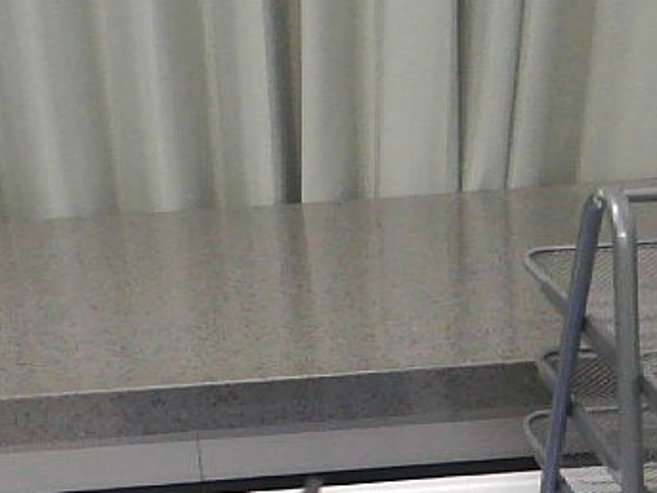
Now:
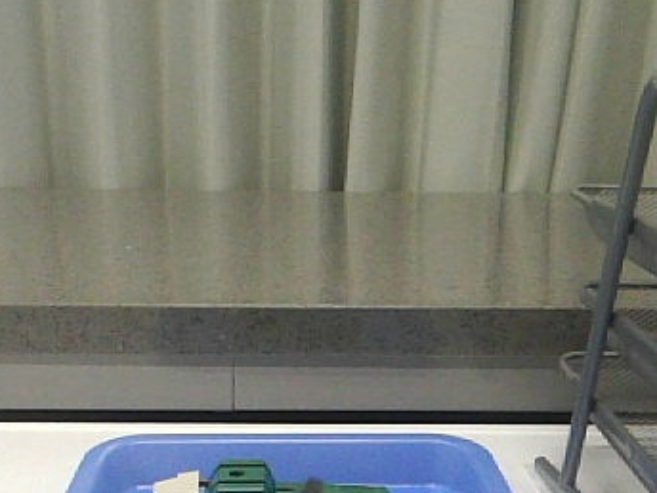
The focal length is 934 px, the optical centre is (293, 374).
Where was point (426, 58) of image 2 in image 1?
[374, 61]
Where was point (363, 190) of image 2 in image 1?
[320, 199]
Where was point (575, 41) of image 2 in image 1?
[523, 33]
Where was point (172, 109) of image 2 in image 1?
[119, 130]
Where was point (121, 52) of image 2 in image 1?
[61, 78]
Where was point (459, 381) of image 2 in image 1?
[426, 436]
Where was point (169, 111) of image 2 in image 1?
[115, 133]
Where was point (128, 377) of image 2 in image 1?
[94, 459]
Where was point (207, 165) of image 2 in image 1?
[159, 185]
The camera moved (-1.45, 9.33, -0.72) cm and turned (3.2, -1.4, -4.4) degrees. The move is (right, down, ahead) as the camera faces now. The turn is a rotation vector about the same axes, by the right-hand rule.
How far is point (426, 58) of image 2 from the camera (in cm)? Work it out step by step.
Same point in image 1: (374, 61)
Lens distortion: small
Corrected for the turn = (374, 61) rotated by (-3.2, 1.4, 4.4) degrees = (417, 125)
Shift in y = 125 - 58 = 67 px
Pixels from centre = 125 - 374 = -249 px
Depth = (focal length * move down - pixels from centre * move ahead) / shift = (934 * 9.33 - (-249) * (-0.72)) / 67 = (8714.22 - 179.28) / 67 = 8534.94 / 67 = 127.4 cm
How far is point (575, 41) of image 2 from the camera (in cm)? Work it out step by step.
Same point in image 1: (523, 33)
Lens distortion: small
Corrected for the turn = (523, 33) rotated by (-3.2, 1.4, 4.4) degrees = (566, 108)
Shift in y = 108 - 41 = 67 px
Pixels from centre = 108 - 374 = -266 px
Depth = (focal length * move down - pixels from centre * move ahead) / shift = (934 * 9.33 - (-266) * (-0.72)) / 67 = (8714.22 - 191.52) / 67 = 8522.7 / 67 = 127.2 cm
